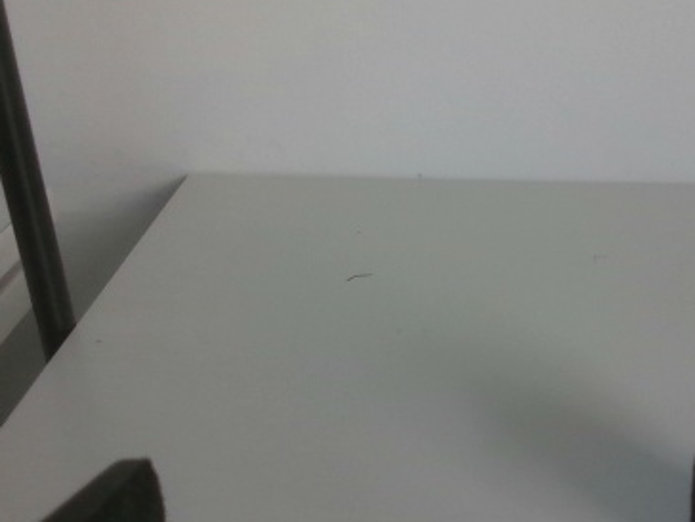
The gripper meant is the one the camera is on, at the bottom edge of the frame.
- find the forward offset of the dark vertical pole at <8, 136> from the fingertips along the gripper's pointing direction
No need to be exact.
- approx. 32 centimetres
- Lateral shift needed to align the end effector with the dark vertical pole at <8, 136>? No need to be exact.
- left: 20 centimetres
